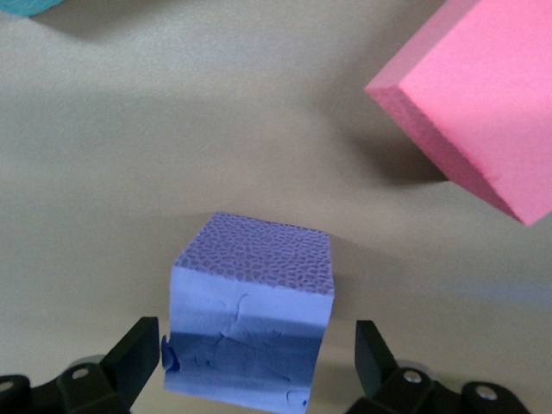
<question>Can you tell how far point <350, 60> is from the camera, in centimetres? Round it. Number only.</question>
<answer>14</answer>
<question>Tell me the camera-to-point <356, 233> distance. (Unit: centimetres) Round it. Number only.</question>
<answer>17</answer>
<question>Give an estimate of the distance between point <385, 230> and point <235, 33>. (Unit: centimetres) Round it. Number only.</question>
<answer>12</answer>
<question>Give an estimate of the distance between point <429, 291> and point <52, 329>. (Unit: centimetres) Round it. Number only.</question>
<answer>23</answer>
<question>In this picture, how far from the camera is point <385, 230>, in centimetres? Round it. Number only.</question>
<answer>17</answer>
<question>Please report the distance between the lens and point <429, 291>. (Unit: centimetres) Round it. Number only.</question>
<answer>18</answer>
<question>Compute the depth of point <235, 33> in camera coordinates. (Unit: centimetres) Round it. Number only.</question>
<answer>14</answer>
